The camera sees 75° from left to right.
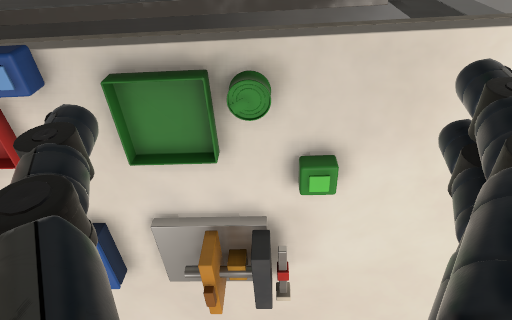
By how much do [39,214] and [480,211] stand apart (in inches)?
3.58

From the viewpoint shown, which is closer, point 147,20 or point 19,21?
point 19,21

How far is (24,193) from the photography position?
0.266 feet

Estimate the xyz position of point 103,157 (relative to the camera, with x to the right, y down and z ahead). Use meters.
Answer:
(-0.235, -0.004, 0.515)

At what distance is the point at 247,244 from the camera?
59.0 centimetres

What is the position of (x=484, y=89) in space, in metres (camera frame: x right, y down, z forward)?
(0.065, -0.020, 0.095)

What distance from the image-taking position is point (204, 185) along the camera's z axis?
0.541 m

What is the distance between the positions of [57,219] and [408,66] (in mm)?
431

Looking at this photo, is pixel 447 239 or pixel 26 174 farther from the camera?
pixel 447 239

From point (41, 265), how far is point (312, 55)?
0.393 meters

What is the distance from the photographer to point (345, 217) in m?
0.573

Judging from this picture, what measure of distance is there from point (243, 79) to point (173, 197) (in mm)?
255

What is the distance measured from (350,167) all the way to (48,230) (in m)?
0.477

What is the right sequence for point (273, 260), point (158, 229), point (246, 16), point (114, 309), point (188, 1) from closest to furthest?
point (114, 309)
point (158, 229)
point (273, 260)
point (188, 1)
point (246, 16)

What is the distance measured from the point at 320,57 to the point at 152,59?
21.0 cm

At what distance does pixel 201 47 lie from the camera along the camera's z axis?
40.9cm

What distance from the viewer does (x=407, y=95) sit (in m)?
0.437

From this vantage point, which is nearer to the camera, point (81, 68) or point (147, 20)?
point (81, 68)

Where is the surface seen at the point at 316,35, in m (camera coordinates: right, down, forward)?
(0.072, -0.148, 0.397)

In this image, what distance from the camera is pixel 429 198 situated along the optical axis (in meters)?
0.541

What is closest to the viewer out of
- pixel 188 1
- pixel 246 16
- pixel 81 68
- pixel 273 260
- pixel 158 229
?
pixel 81 68

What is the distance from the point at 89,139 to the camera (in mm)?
120

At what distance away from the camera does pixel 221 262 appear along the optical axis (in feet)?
1.961
